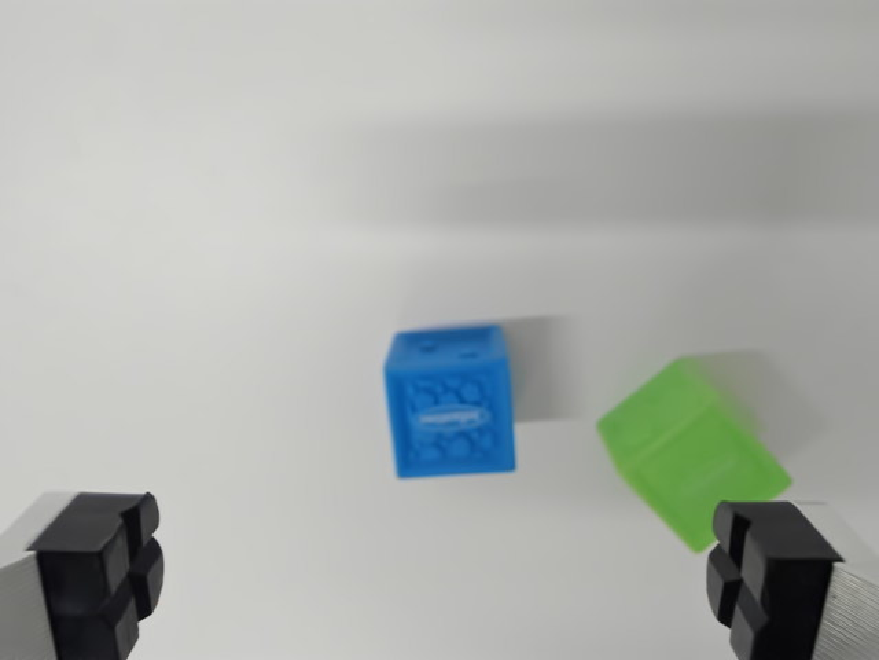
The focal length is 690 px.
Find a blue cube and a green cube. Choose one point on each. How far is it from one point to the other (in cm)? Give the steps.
Blue cube: at (447, 377), depth ≈ 29.6 cm
Green cube: at (679, 443), depth ≈ 30.2 cm
Gap in the image plane ≈ 10.4 cm
Depth gap = 30.2 - 29.6 = 0.6 cm
Total distance = sqrt(gap in the image plane^2 + depth gap^2) = sqrt(10.4^2 + 0.6^2) = 10.4 cm
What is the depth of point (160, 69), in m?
0.315
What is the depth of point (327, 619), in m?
0.388
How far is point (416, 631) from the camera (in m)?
0.389
